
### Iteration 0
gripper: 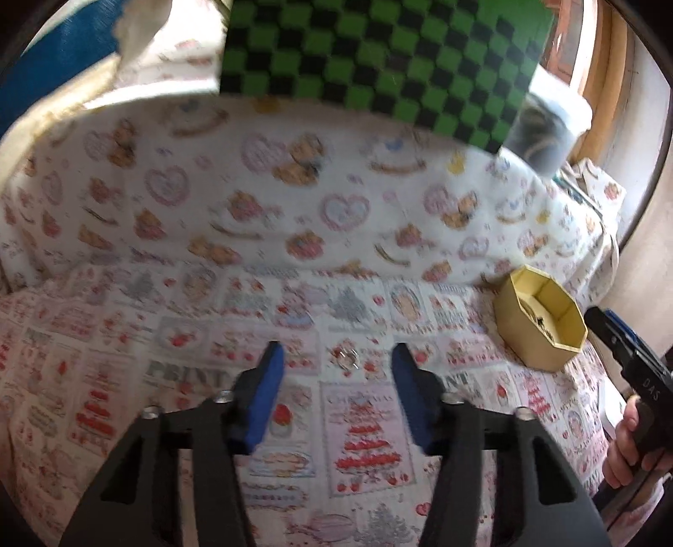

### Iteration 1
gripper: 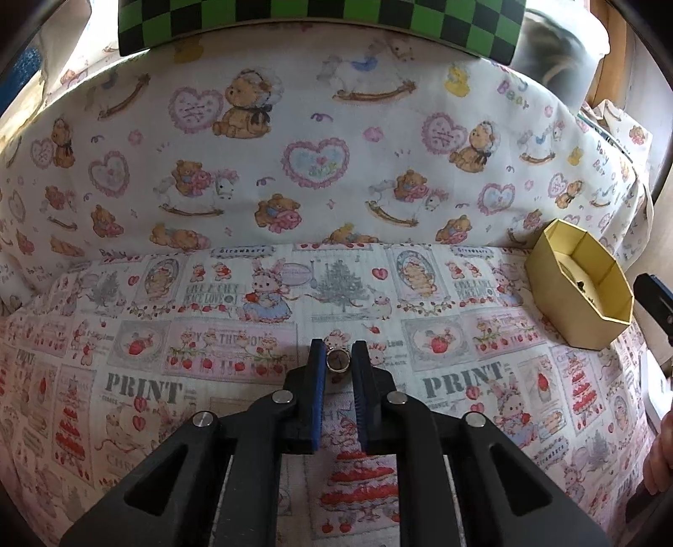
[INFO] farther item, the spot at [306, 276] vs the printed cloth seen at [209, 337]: the spot at [306, 276]
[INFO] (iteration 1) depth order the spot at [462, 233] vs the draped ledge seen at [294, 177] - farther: the spot at [462, 233]
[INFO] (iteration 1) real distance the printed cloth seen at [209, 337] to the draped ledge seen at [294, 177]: 0.097 m
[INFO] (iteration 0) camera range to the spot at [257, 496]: 0.093 m
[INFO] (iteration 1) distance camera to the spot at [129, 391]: 0.093 m
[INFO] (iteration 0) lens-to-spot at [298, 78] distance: 0.094 m
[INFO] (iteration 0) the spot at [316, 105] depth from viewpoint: 0.121 m
